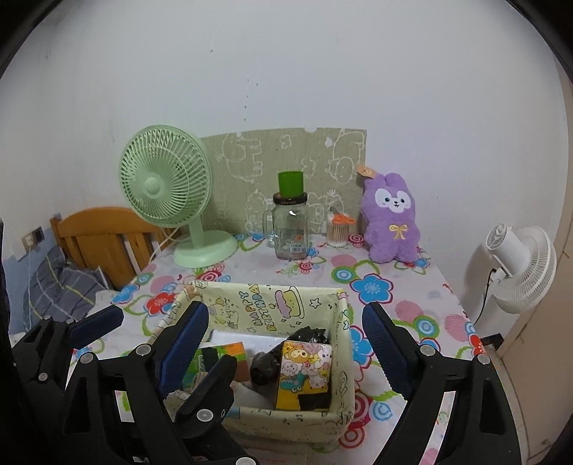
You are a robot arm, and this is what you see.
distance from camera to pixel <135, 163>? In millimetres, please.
331 mm.

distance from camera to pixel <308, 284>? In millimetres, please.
412 mm.

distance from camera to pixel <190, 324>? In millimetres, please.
90 mm.

